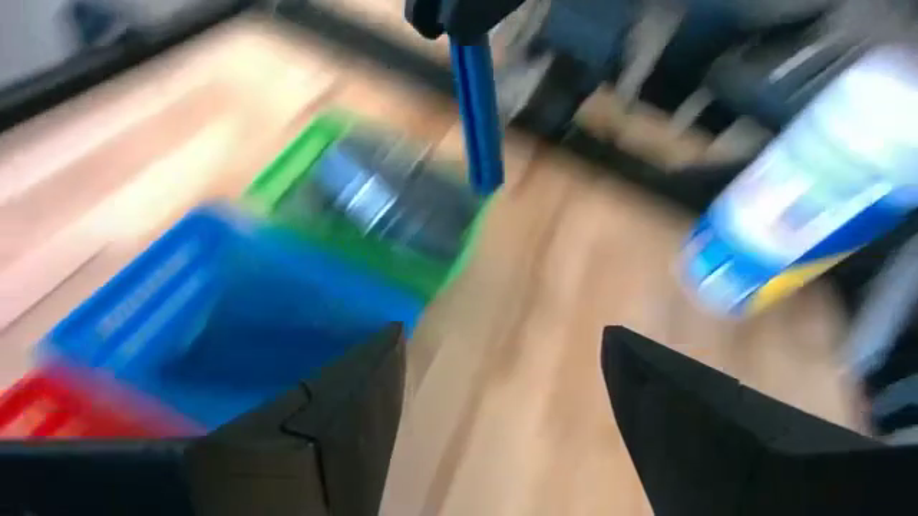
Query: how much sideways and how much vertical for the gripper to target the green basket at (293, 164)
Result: left by 14.0 cm / up by 0.6 cm
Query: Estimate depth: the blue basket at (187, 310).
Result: 29.8 cm
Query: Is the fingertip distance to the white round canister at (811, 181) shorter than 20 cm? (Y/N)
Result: N
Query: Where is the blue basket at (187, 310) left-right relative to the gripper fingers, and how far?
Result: left by 18.9 cm
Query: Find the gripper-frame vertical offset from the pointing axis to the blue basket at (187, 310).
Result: down by 7.6 cm
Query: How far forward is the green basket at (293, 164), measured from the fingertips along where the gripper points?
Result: 25.9 cm
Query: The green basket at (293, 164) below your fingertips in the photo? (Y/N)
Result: N
